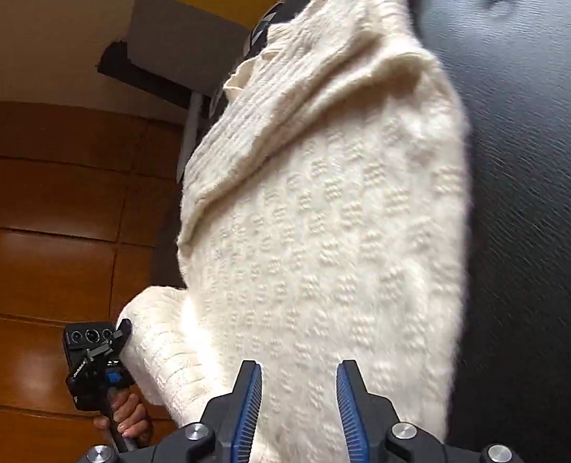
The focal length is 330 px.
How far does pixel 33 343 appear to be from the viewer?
1043 mm

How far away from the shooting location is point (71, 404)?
1.03m

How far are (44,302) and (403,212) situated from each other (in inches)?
59.95

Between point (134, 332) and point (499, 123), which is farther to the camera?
point (134, 332)

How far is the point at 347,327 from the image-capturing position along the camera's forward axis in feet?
0.54

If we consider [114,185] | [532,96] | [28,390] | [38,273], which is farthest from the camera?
[114,185]

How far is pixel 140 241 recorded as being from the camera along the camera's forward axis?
4.739ft

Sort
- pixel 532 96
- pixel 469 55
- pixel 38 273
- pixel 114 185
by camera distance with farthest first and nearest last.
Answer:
pixel 114 185
pixel 38 273
pixel 469 55
pixel 532 96

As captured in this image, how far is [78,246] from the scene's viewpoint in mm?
1288

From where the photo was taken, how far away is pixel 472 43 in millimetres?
124

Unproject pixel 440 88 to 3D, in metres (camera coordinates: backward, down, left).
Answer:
(-0.139, -0.075, -0.075)

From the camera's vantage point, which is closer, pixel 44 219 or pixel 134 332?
pixel 134 332

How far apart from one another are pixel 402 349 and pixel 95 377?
43.0 centimetres

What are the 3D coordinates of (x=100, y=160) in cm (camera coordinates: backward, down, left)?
(-146.8, -40.1, 95.1)

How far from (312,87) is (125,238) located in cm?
142.5

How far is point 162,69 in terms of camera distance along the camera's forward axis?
1.15 m

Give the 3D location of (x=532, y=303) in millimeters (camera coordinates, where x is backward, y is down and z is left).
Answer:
(-85, 21, -84)

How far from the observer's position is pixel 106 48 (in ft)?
3.93

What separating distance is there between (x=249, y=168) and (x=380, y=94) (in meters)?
0.16

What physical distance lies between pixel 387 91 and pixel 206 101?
1.22 m

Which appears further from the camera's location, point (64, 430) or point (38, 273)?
point (38, 273)

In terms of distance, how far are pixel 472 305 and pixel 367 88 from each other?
140mm

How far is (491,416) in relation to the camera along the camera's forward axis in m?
0.09
